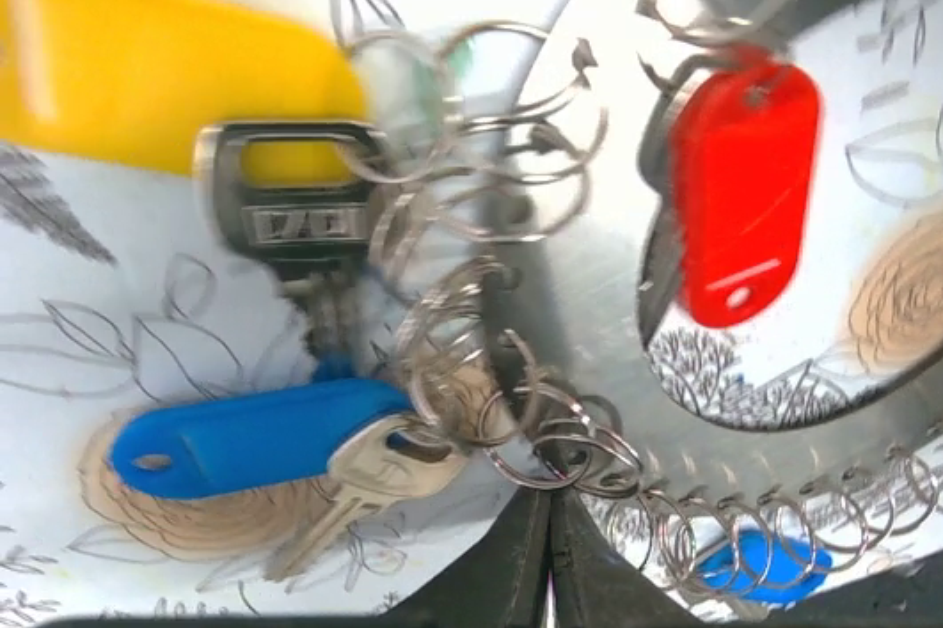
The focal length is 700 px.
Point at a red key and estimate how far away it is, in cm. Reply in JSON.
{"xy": [743, 133], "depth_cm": 10.3}
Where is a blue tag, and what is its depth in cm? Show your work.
Position in the image: (235, 444)
Edge pixels: (112, 464), (370, 422)
Size in the image = sqrt((370 - 112)^2 + (464 - 422)^2) = 261 px
Actual size ≈ 4.1 cm
Distance = focal length * actual size / size in the image = 700 * 4.1 / 261 = 11.0 cm
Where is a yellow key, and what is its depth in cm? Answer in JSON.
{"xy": [116, 70], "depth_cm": 8.0}
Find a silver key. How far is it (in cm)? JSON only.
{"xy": [377, 478], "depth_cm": 13.2}
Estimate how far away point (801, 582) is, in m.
0.208
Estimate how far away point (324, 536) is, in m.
0.141
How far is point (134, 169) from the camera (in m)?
0.089
